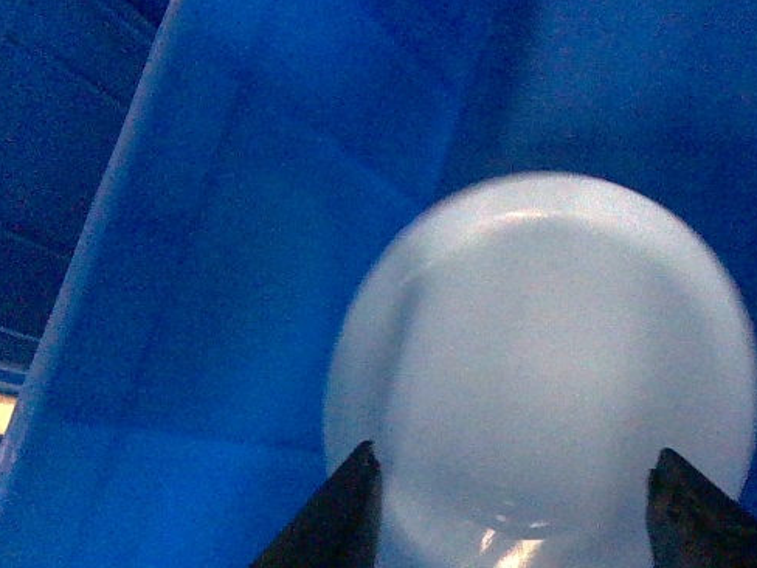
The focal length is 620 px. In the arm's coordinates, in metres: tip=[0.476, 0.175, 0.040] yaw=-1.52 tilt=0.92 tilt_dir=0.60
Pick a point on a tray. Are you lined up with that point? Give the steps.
Tray: pixel (545, 385)
Going straight down, the gripper lands at: (722, 463)
Offset right in the picture ≈ -0.075 m
Offset up in the picture ≈ 0.033 m
Picture right, in the arm's axes = (cos(yaw), sin(yaw)) = (cos(-1.52), sin(-1.52)) = (0.051, -0.999)
Picture up, in the arm's axes = (-sin(yaw), cos(yaw)) = (0.999, 0.051)
Move = offset right * picture right + offset up * picture up = -0.075 * (0.051, -0.999) + 0.033 * (0.999, 0.051) = (0.029, 0.077) m
Target = tip + move = (0.476, 0.175) + (0.029, 0.077) = (0.505, 0.252) m
Length of the move = sqrt(0.029^2 + 0.077^2) = 0.082 m
Lined up (within 0.02 m)? 0.082 >= 0.02, so no
